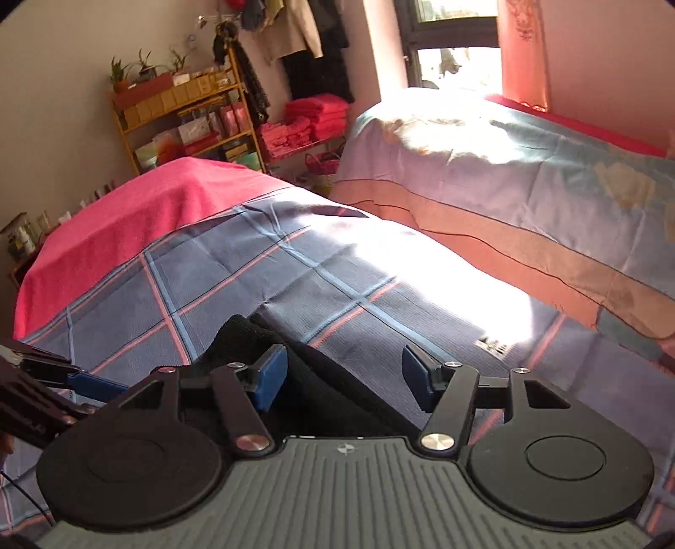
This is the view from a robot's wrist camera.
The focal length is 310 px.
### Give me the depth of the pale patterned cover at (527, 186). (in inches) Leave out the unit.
22.0

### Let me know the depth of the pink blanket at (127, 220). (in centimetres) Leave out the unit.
45.0

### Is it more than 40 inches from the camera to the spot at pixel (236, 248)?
No

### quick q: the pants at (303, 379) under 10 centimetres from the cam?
No

